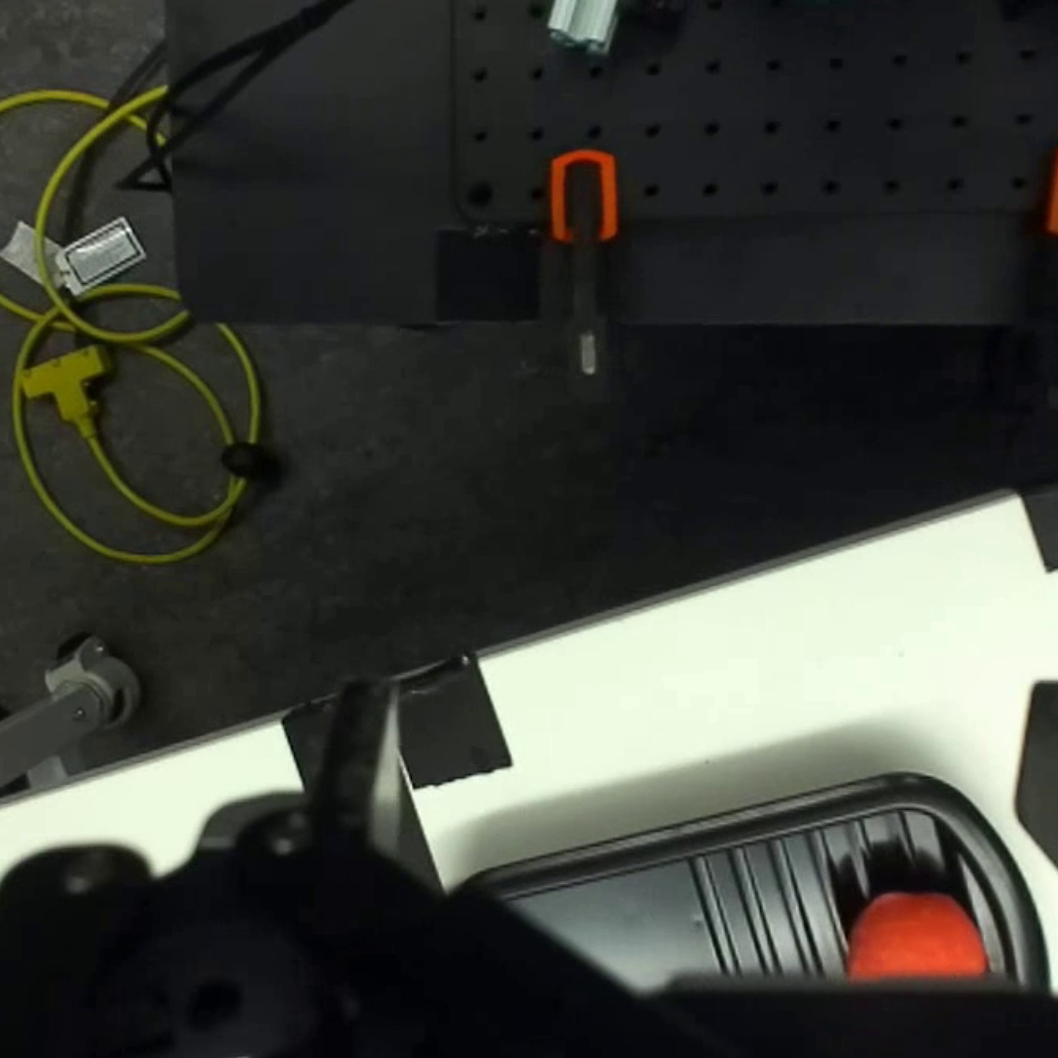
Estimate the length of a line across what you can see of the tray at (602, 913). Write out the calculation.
True span ≈ 23.0 cm
Edges: (469, 876), (1025, 883)
Span in the image = sqrt((1025 - 469)^2 + (883 - 876)^2) = 556 px
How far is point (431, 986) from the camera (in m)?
0.088
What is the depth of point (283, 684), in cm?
145.7
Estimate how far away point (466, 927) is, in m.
0.094
